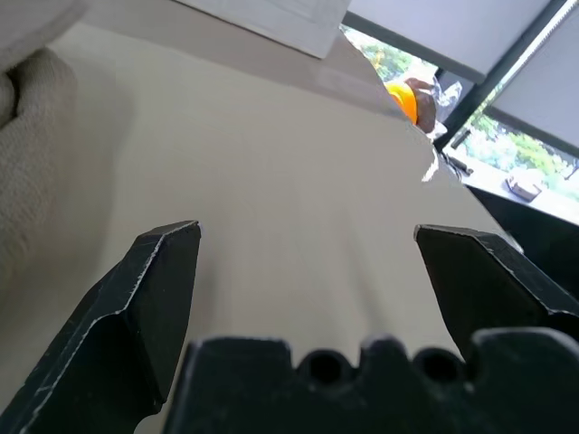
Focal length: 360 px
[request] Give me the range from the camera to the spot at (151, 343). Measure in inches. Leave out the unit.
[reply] 2.6
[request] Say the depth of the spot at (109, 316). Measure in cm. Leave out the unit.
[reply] 5.8
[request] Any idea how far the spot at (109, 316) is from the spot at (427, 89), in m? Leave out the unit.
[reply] 0.877
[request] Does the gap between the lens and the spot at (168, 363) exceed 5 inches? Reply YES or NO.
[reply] NO.
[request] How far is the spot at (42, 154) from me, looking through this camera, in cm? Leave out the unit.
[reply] 12.4
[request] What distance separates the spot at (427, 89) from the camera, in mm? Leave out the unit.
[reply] 802
